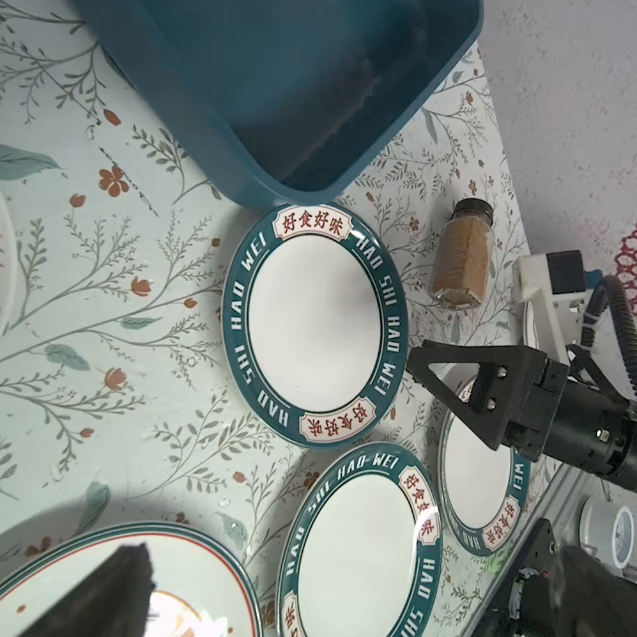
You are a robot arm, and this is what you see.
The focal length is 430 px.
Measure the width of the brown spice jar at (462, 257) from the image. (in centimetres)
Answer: That'd be about 5 cm.
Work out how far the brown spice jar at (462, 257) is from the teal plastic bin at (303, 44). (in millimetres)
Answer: Close to 230 mm.
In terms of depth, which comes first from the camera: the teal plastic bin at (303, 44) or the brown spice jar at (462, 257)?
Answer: Pretty sure it's the teal plastic bin.
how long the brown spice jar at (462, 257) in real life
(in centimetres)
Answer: About 11 cm.
